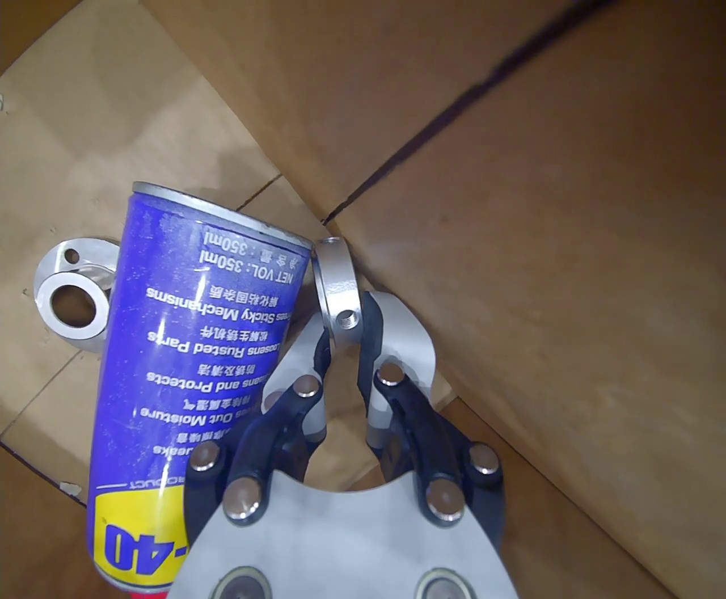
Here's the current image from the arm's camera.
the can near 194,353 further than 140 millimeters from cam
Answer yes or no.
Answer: no
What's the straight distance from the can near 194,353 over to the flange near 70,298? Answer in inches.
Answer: 4 inches or so.
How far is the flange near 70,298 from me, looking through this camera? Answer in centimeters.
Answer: Maybe 12 centimeters.
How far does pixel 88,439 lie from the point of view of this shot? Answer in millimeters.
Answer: It's 144 millimeters away.
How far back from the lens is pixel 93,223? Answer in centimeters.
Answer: That's 12 centimeters.
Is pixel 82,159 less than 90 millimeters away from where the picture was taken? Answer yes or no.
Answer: no
